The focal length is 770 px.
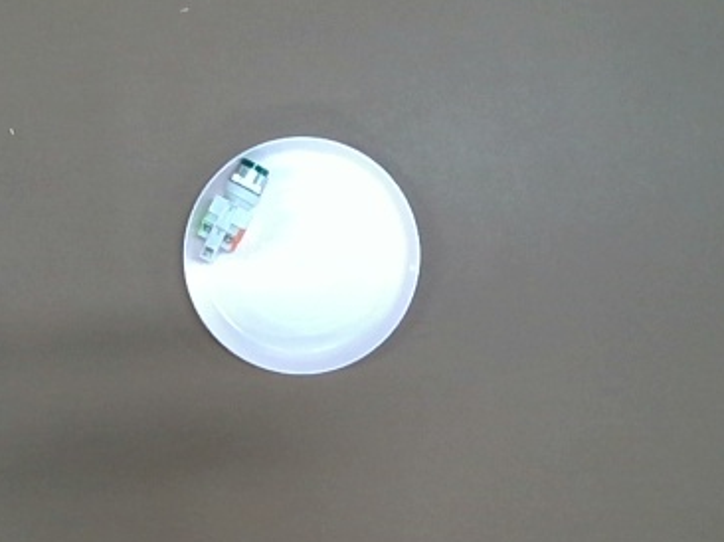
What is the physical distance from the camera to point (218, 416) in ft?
2.031

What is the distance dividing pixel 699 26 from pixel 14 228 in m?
0.558

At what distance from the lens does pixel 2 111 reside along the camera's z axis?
1.952 feet

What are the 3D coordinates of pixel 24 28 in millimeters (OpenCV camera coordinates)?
(-266, -192, 593)

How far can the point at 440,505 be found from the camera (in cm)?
63.5

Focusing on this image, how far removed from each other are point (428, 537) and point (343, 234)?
0.263m

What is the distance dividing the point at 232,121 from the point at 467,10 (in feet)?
0.655

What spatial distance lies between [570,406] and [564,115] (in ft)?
0.759

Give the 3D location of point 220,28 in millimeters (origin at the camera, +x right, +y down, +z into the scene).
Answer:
(-111, -188, 604)

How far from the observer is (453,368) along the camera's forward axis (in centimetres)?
63.0

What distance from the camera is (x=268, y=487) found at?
0.625 meters

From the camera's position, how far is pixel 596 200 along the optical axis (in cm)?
63.1

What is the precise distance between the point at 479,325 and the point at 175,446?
0.269 meters

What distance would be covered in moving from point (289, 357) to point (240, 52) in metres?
0.243

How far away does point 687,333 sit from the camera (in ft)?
2.103

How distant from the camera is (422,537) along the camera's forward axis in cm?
63.5

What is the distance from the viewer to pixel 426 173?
24.43 inches

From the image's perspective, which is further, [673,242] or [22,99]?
[673,242]

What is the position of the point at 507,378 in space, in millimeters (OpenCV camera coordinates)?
(117, 89, 633)
